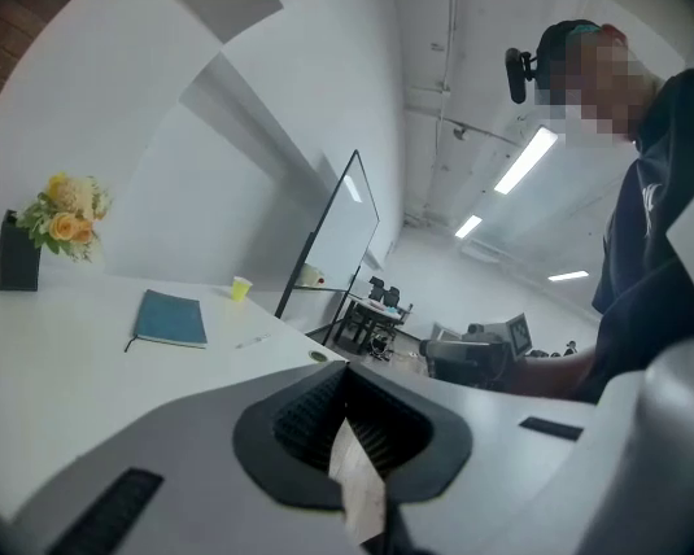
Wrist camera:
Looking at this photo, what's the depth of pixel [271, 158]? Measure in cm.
87
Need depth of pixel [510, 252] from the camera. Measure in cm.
432
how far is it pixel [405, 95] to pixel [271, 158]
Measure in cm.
196
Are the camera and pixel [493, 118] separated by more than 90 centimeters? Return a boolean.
True
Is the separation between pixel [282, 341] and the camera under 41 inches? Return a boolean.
True
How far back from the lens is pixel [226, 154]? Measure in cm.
65
